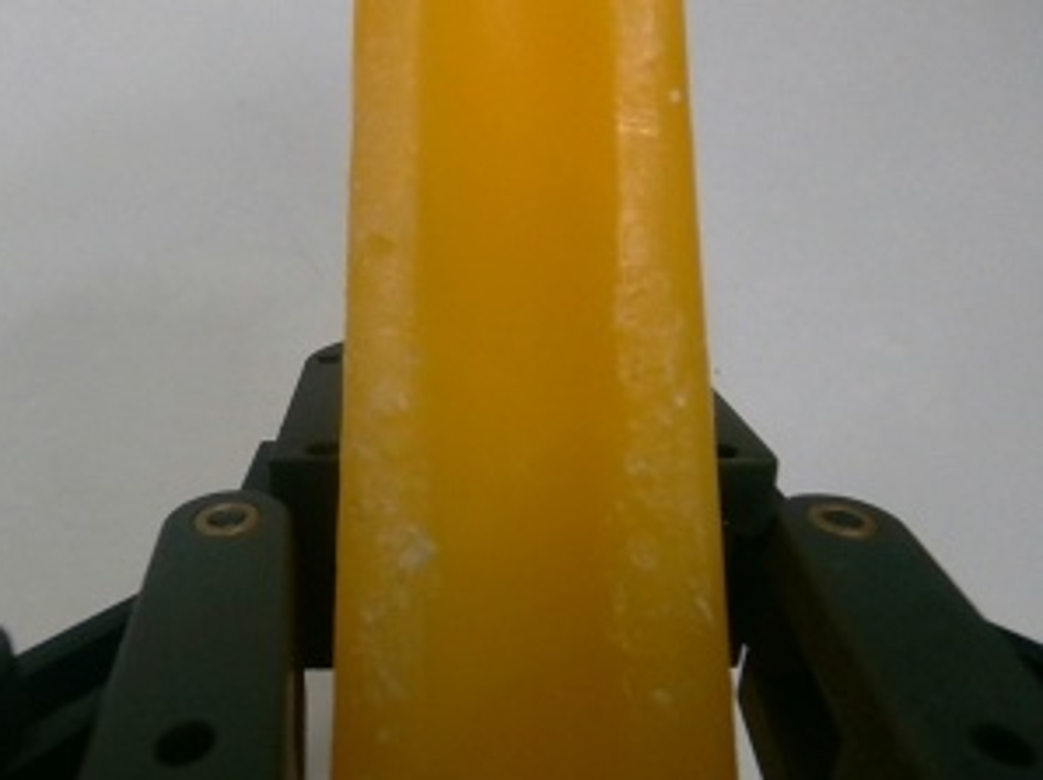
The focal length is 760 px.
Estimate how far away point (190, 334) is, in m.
0.175
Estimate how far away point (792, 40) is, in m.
0.231
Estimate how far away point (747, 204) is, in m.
0.211
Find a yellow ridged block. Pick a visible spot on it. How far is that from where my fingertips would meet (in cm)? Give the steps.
Where the fingertips would meet: pixel (475, 387), depth ≈ 10.8 cm
Yellow ridged block: pixel (530, 722), depth ≈ 6.7 cm
Ahead = object depth - fingertip depth = 6.7 - 10.8 = -4.1 cm
Right of the fingertips ≈ 0.3 cm
Down from the fingertips ≈ 3.1 cm
Total distance = √(ahead² + right² + down²) = √((-4.1)² + 0.3² + 3.1²) = 5.1 cm
